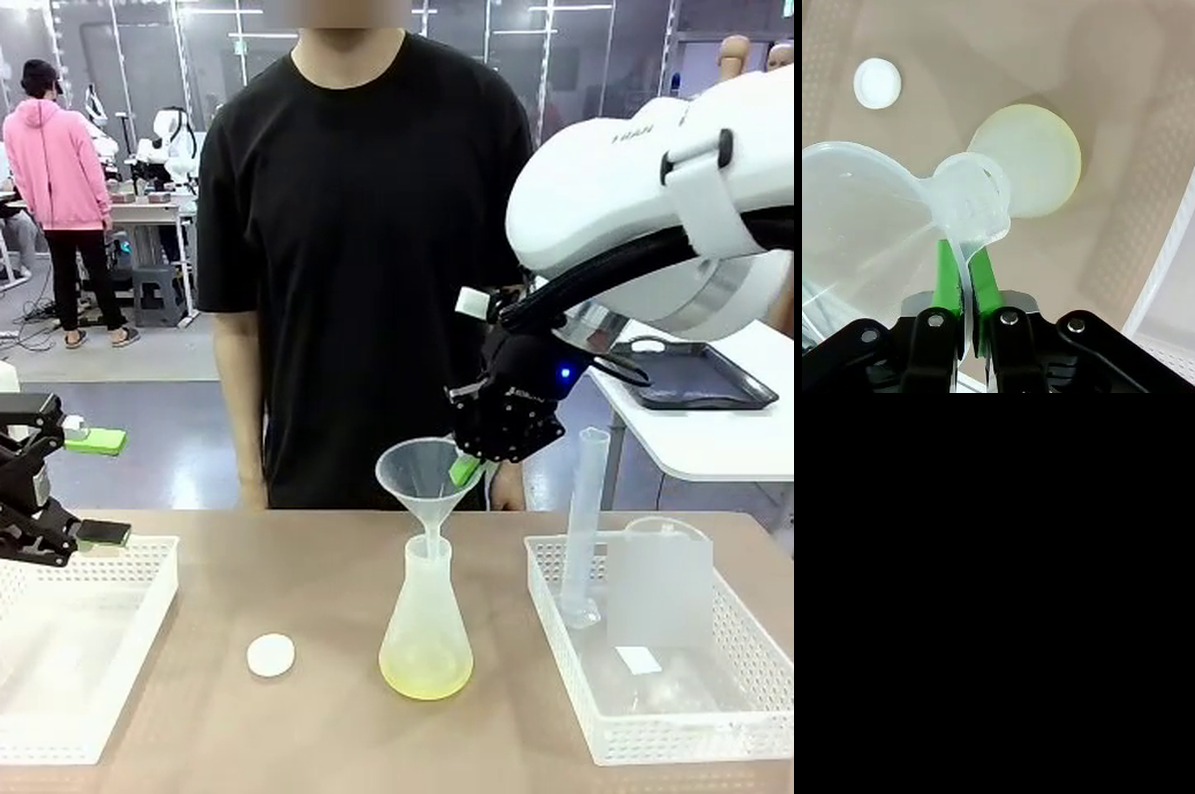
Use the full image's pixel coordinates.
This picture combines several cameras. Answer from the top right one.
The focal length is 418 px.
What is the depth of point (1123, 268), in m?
0.367
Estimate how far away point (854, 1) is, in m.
0.441
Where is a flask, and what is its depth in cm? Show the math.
Location: (1027, 161)
Edges: (999, 109), (1063, 205)
Size in pixels = sqrt((1063 - 999)^2 + (205 - 109)^2) = 115 px
Real size ≈ 10.7 cm
Distance = focal length * real size / size in pixels = 418 * 10.7 / 115 = 38.9 cm
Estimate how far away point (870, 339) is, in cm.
9.4
